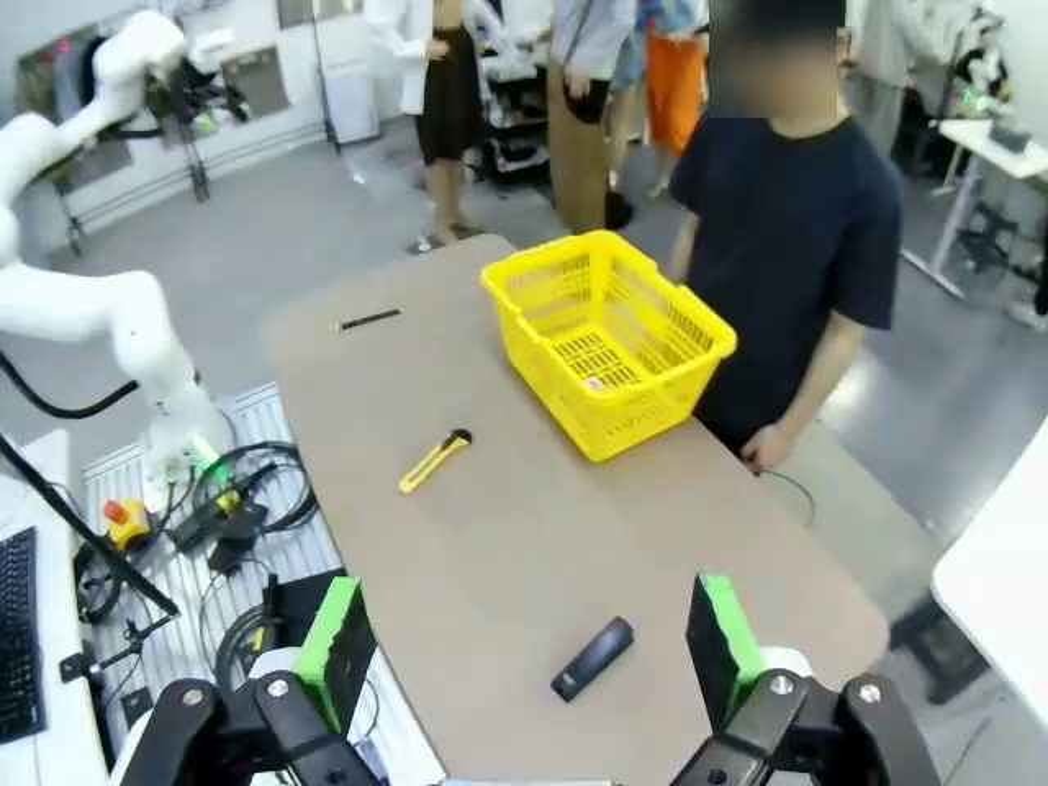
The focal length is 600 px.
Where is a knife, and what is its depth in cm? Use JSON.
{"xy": [434, 460], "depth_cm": 90.7}
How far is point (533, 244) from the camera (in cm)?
291.8
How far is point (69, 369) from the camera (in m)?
2.472
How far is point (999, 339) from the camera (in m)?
2.498
